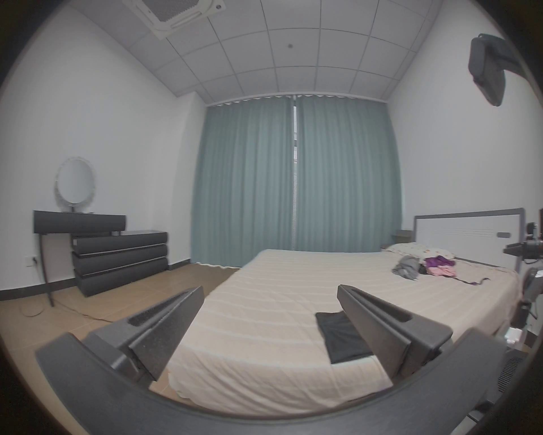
Looking at this photo, what's the depth of the point at x=180, y=101?
About 1.88 m from the camera.
Along the viewing direction, how far away is the point at x=326, y=160?
1.94 m from the camera.
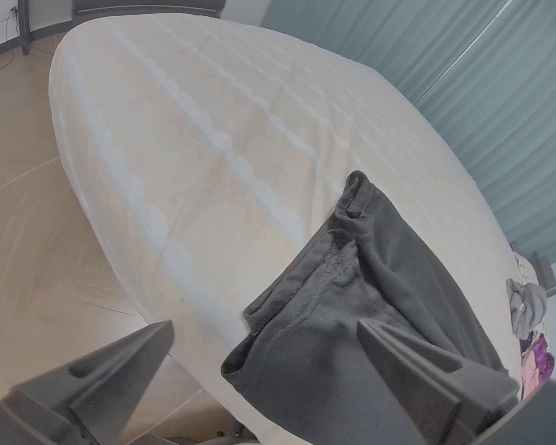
Looking at this photo, what's the depth of the point at x=330, y=144?
About 0.23 m from the camera.
Along the viewing direction, how far away is the point at x=303, y=281?
0.12 m from the camera.
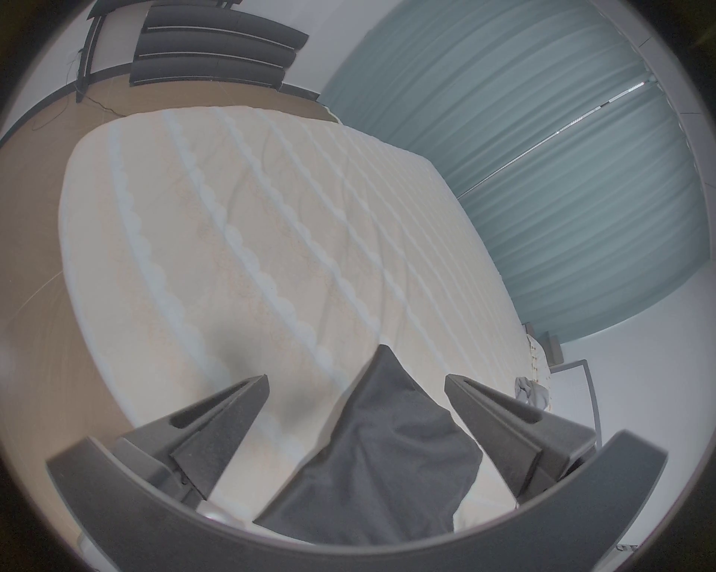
Looking at this photo, what's the depth of the point at x=389, y=384?
About 0.20 m from the camera.
Along the viewing direction, how far away is the point at x=270, y=191?
0.21 m from the camera.
